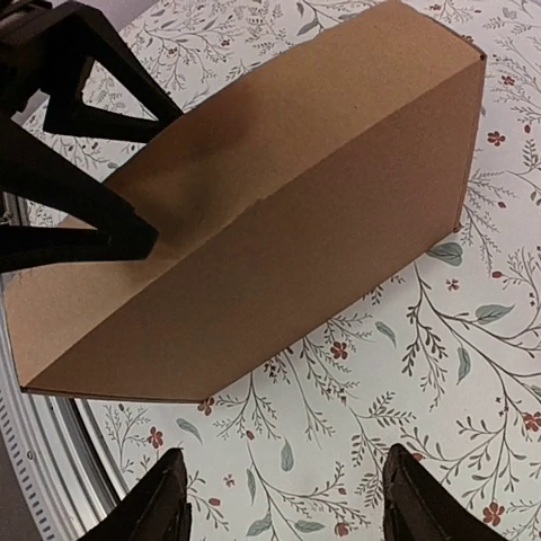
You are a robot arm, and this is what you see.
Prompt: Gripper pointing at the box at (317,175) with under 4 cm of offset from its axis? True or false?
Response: False.

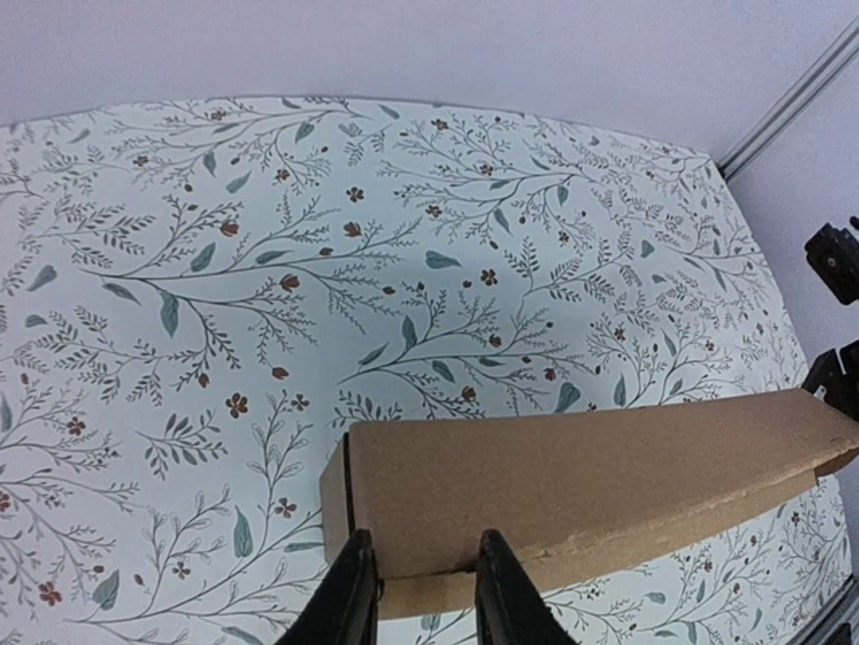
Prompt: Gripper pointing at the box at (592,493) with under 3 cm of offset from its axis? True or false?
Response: False.

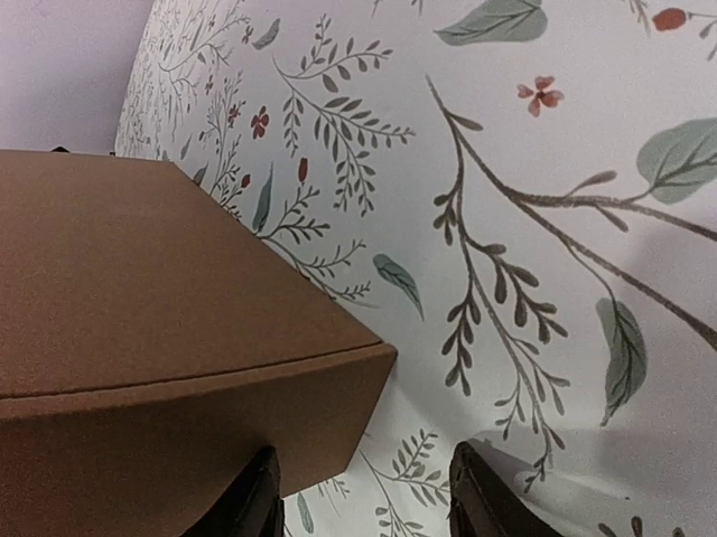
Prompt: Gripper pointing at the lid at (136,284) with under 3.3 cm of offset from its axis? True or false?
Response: False.

